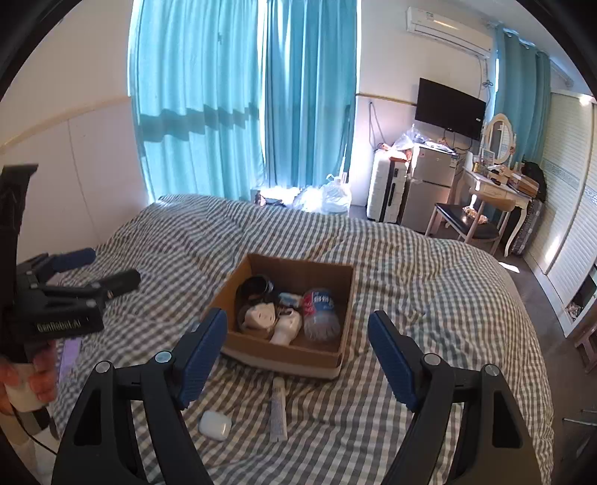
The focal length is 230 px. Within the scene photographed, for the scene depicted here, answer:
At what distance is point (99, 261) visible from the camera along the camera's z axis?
1.894ft

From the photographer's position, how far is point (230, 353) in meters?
0.349

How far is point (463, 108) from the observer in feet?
4.631

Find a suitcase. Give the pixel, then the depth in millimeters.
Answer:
(386,192), 1815 millimeters

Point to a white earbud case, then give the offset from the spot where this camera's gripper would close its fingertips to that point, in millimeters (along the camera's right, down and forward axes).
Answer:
(215, 424), offset (-128, 233, 136)

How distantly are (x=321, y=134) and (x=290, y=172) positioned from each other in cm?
54.3

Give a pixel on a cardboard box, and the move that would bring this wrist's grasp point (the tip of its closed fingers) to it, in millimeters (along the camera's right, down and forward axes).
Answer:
(284,354), offset (-20, 110, 172)

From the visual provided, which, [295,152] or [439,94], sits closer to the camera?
[439,94]

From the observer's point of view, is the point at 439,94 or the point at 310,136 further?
the point at 310,136

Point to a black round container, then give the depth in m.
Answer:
(256,287), 0.417 m

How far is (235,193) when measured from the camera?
187.1 centimetres

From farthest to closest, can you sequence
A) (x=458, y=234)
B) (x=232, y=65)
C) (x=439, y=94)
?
(x=458, y=234), (x=439, y=94), (x=232, y=65)

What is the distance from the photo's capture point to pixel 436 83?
53.83 inches

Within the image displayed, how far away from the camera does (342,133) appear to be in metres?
2.081

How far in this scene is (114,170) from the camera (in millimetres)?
682

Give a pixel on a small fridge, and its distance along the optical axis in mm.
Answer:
[429,187], 1689 mm

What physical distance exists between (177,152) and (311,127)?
1468 mm

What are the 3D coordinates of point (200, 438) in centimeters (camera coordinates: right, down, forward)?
(-15.0, 28.9, 24.3)

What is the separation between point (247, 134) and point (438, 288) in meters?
1.892

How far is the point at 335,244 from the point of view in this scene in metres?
0.637

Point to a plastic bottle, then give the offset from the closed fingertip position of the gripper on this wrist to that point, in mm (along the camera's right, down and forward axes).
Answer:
(321, 313), offset (40, 72, 256)

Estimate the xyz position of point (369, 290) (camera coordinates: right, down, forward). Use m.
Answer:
(0.163, 0.090, 0.504)

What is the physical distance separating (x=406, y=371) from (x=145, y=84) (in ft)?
4.341
